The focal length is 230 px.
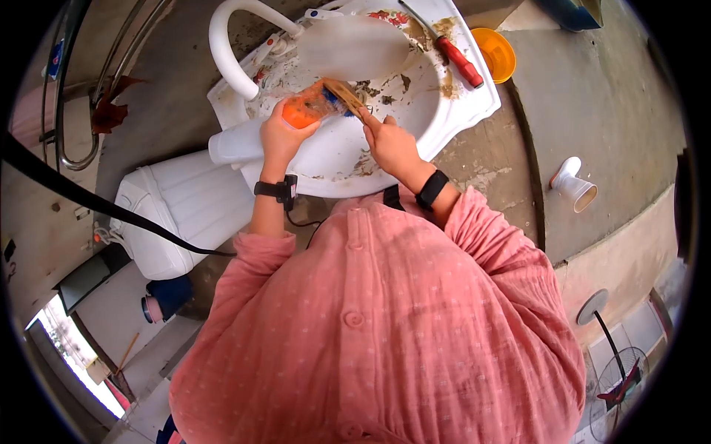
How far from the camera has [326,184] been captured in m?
0.498

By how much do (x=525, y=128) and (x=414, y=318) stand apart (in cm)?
123.5

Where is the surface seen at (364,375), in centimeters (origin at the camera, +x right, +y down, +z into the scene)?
(1.3, 11.8, 12.8)

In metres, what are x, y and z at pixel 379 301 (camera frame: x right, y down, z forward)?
(0.028, 0.080, 0.182)

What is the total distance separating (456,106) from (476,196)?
19.9cm

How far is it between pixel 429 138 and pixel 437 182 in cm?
14.9

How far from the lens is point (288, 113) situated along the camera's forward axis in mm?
352

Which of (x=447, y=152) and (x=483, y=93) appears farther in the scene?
(x=447, y=152)

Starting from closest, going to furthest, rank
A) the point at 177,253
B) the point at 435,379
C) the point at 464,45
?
the point at 435,379, the point at 464,45, the point at 177,253

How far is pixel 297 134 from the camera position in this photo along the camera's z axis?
36.6cm

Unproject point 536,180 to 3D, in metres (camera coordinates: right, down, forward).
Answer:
(1.056, -0.150, 0.930)

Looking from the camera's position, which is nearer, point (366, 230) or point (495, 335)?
point (495, 335)

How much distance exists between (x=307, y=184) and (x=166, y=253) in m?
0.655

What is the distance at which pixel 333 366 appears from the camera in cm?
13.9

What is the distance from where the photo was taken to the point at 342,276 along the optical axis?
0.208 m

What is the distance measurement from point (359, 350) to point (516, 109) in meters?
1.291

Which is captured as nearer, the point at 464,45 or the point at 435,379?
the point at 435,379

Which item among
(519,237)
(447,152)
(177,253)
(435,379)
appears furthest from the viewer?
(447,152)

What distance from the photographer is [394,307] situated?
17.2 cm

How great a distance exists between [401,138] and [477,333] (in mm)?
292

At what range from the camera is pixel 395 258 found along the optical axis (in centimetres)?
21.8

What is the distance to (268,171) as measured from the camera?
0.360 metres

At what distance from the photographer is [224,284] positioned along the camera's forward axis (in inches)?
11.76
